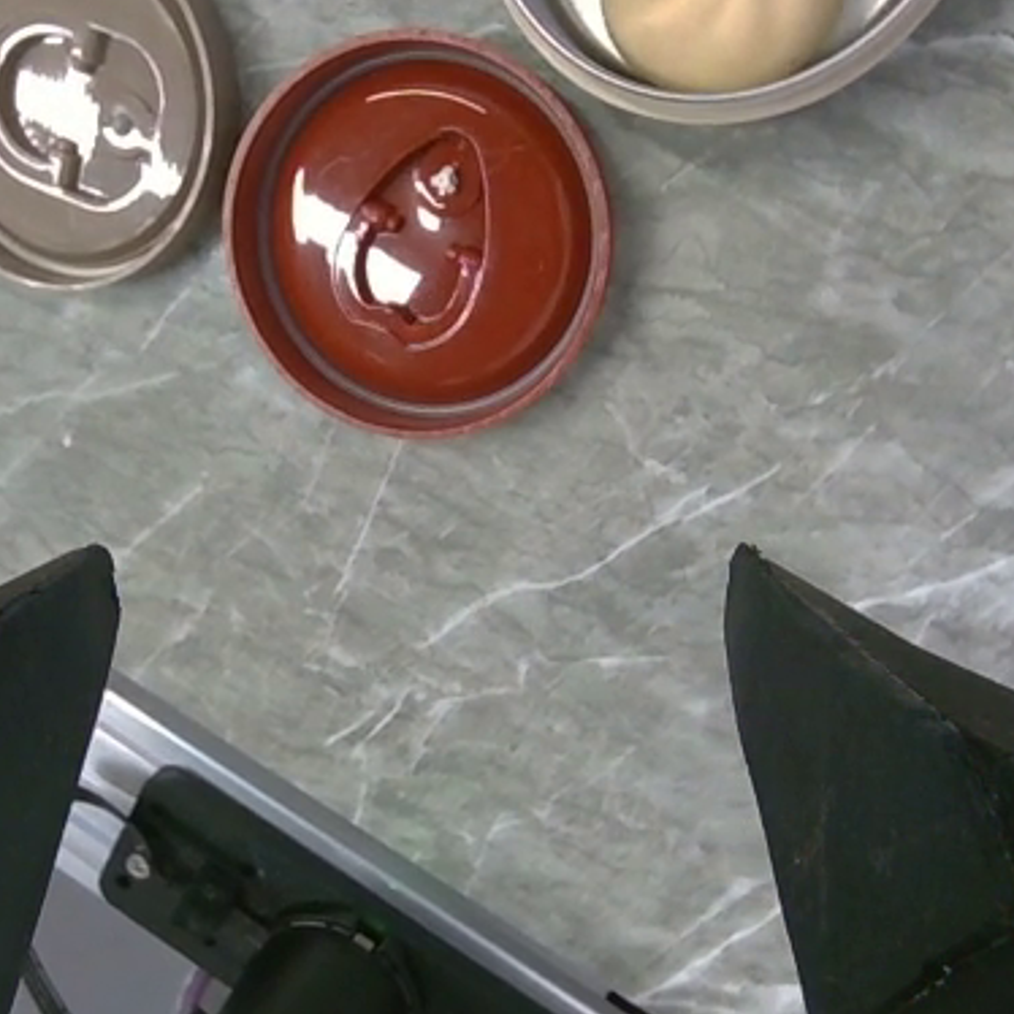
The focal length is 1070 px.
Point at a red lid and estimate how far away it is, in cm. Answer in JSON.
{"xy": [416, 193], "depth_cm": 31.8}
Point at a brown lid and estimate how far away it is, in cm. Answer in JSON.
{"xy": [66, 85], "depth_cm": 34.2}
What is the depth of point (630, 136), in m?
0.303
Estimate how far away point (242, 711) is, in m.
0.389
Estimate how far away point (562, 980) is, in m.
0.379
